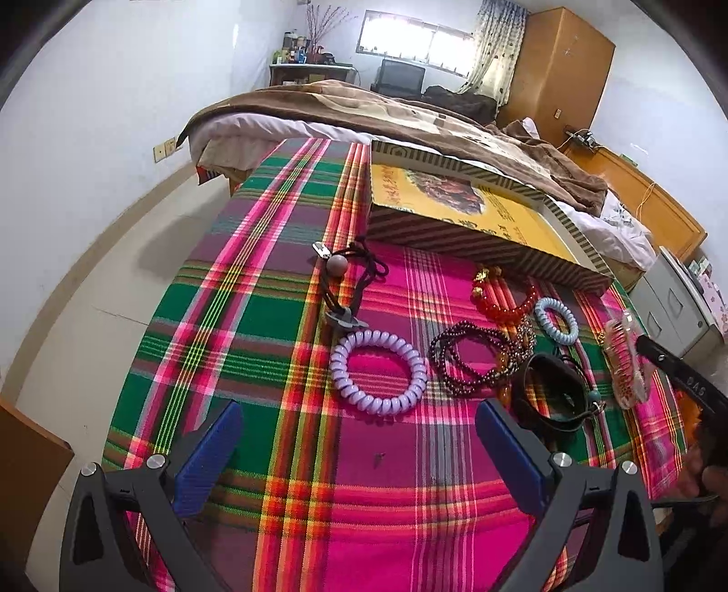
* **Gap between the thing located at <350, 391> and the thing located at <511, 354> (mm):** 11 mm
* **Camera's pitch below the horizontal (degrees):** 45 deg
